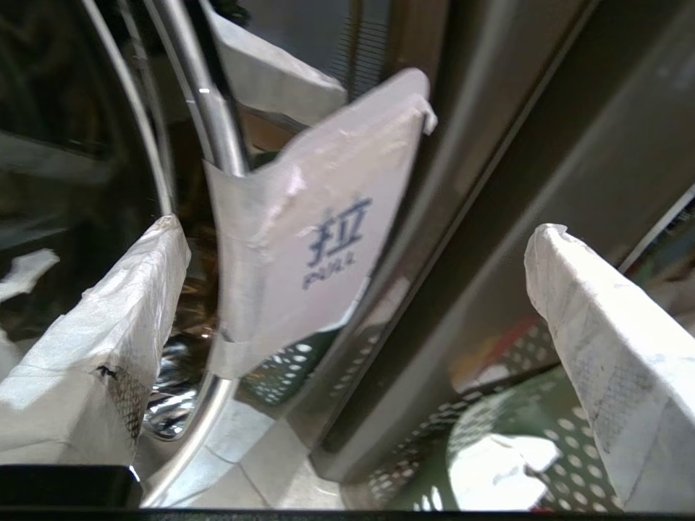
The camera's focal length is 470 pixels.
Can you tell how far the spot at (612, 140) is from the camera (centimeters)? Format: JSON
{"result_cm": 20.9}
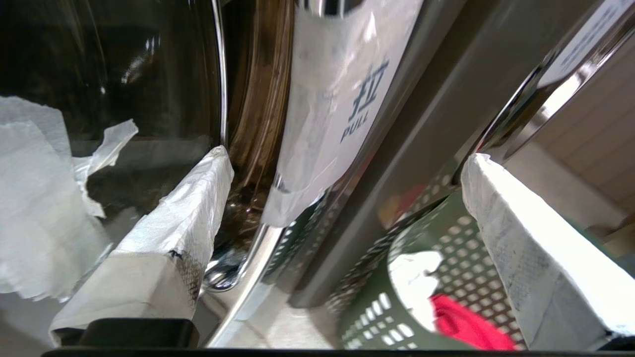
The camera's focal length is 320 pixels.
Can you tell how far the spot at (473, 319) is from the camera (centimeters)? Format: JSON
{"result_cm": 58.2}
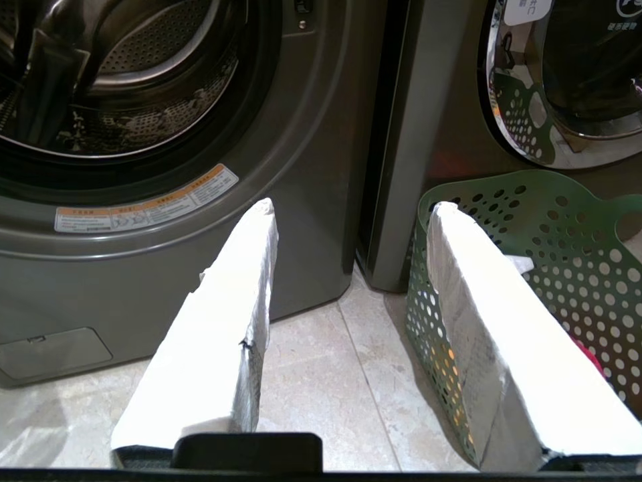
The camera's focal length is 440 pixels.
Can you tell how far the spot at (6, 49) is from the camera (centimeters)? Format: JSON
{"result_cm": 78.0}
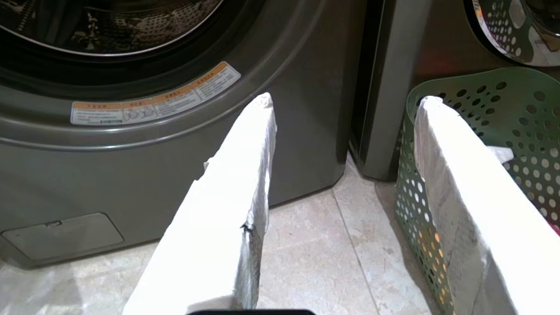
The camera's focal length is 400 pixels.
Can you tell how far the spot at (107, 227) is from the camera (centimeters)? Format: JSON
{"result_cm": 72.6}
